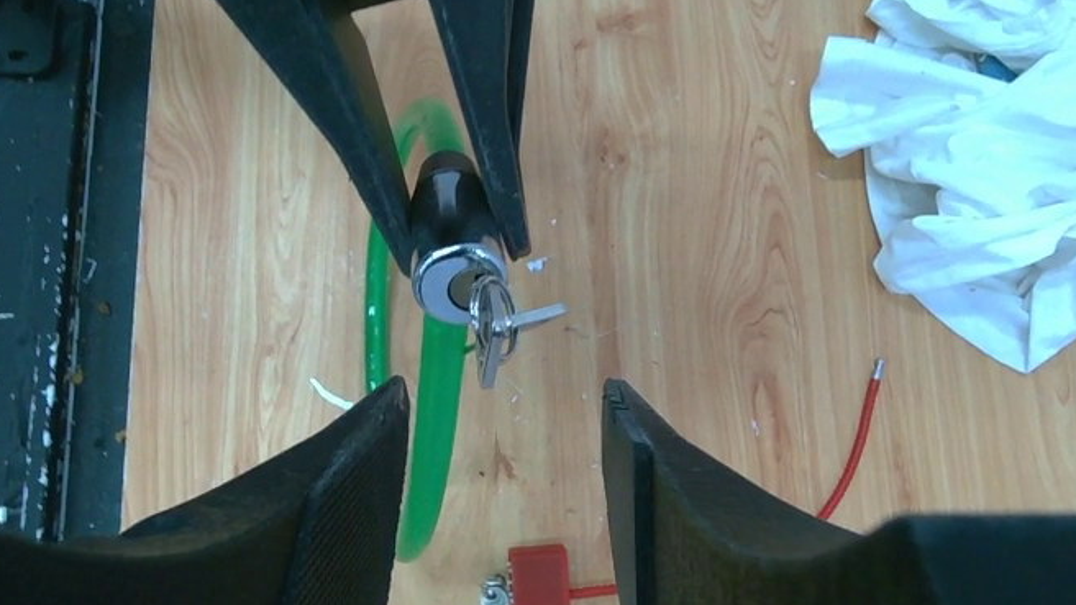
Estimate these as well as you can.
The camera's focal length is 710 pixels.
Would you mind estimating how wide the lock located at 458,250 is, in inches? 0.8
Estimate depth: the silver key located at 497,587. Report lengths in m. 0.381
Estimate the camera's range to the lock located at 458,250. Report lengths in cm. 15.4
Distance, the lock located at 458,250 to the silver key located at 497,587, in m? 0.281
